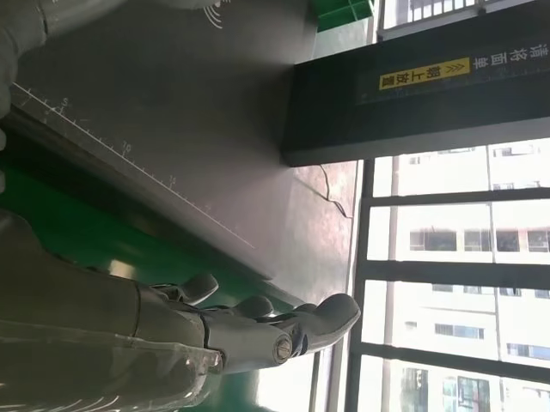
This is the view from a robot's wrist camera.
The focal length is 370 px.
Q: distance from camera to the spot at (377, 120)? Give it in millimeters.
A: 385
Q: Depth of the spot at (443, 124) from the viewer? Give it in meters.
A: 0.350
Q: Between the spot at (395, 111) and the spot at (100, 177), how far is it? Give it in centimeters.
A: 28.8
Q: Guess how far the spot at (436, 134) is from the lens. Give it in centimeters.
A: 35.3
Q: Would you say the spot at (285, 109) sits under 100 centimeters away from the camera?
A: yes
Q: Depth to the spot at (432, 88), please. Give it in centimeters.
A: 37.0
